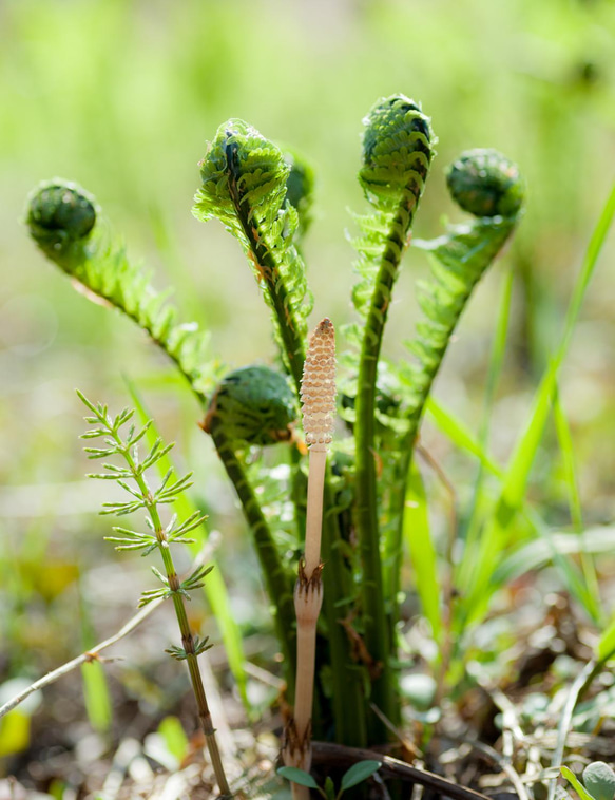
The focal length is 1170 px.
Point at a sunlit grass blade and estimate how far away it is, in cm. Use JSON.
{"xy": [213, 576], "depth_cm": 38.2}
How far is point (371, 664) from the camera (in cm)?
33.2
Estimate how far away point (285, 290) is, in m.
0.298
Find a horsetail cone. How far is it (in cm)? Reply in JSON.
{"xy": [313, 567], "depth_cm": 28.6}
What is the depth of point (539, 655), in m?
0.418
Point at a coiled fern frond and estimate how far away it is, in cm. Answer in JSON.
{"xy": [370, 296], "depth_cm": 31.5}
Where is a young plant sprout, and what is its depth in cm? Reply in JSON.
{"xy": [243, 429], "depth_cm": 31.2}
